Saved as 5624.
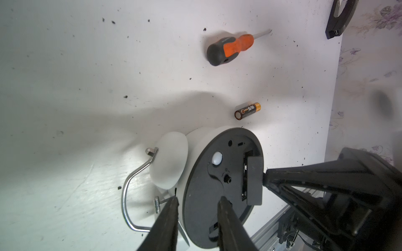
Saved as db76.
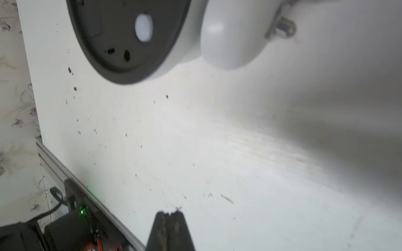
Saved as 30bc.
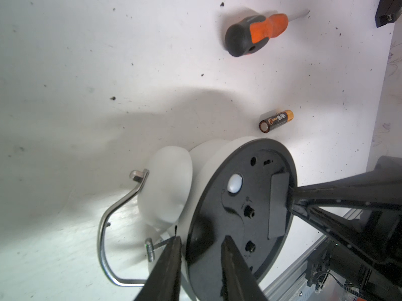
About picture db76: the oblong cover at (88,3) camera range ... 4.4 inches
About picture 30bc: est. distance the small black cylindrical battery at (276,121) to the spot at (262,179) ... 3.7 inches
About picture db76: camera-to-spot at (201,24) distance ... 3.2 inches
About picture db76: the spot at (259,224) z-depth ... 6.1 inches
